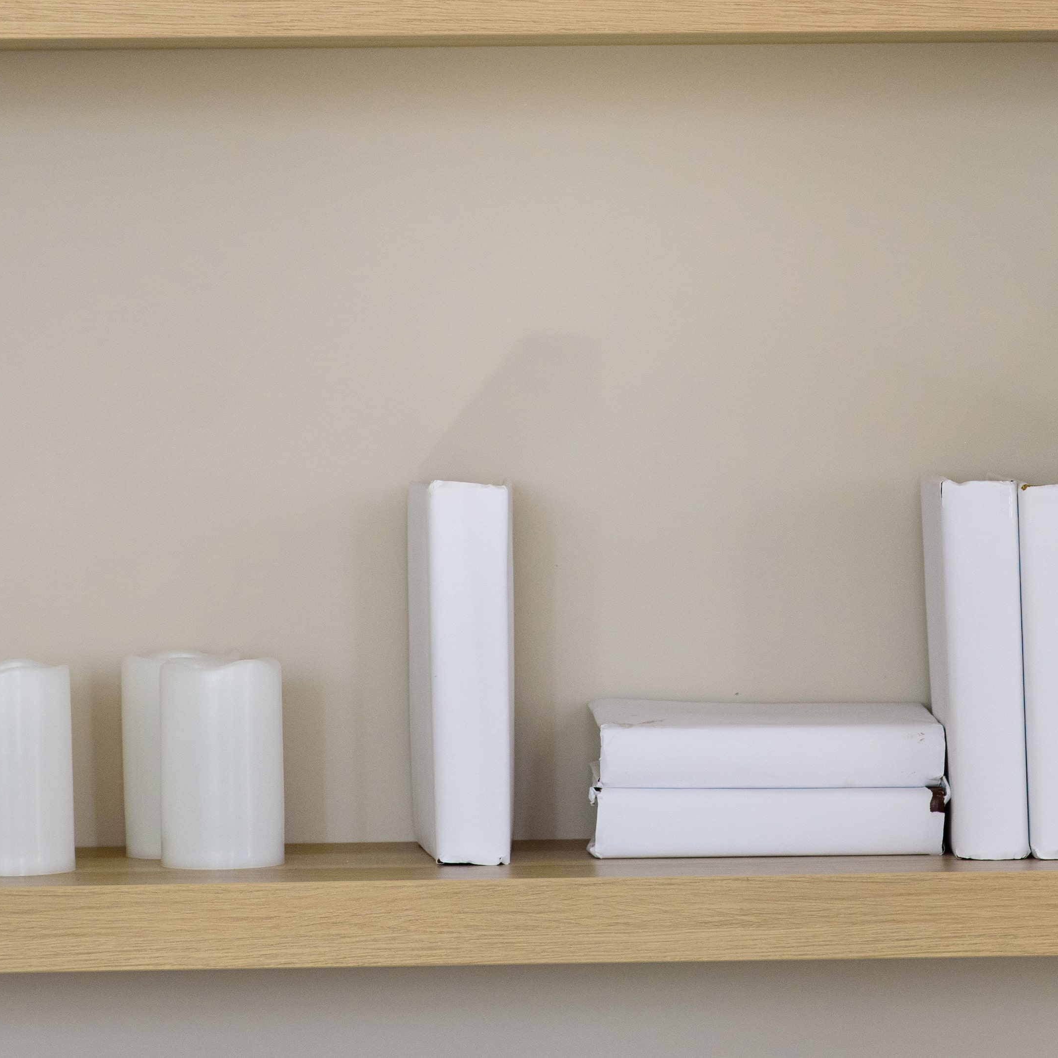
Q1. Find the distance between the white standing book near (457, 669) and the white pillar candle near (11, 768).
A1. 27 cm

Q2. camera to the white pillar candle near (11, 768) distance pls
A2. 164 cm

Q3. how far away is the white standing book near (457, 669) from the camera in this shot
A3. 163 cm

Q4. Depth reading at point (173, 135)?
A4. 174 cm

